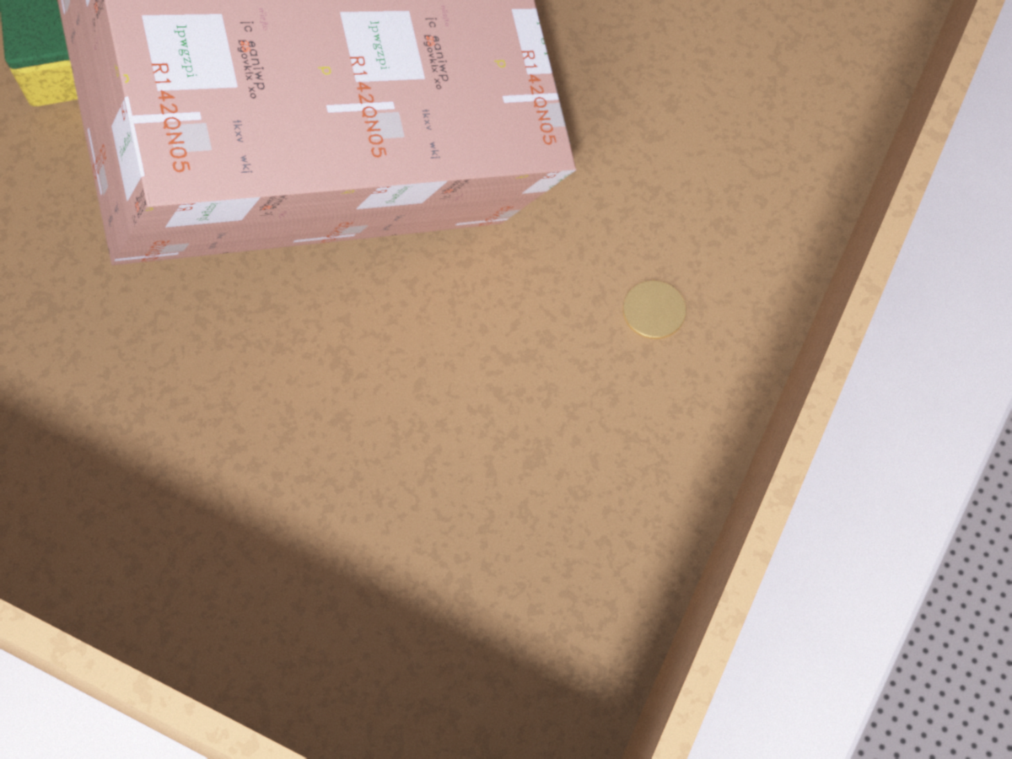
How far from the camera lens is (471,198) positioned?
47.5cm

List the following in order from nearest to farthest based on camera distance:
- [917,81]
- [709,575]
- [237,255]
[709,575] < [237,255] < [917,81]

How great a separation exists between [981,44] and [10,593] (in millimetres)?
365

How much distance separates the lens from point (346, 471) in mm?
482

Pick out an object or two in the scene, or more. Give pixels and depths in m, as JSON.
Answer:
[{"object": "coin", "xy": [654, 309], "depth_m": 0.508}]

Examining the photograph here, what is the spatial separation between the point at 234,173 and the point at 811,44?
0.903ft

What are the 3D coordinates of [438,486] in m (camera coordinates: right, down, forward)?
(-0.025, 0.039, 0.481)

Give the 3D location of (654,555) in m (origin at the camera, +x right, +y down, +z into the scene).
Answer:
(0.054, 0.064, 0.471)

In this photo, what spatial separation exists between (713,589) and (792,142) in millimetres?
255

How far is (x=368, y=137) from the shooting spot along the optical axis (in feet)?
1.42

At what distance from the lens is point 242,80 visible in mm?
418

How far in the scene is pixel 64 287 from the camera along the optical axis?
510 mm

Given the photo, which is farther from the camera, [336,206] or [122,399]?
[122,399]

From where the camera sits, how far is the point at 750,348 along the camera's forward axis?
50.4 centimetres

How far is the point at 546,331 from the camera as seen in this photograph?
0.51 meters

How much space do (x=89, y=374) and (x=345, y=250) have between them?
109 millimetres

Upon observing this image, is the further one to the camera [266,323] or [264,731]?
[266,323]

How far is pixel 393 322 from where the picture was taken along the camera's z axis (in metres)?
0.51
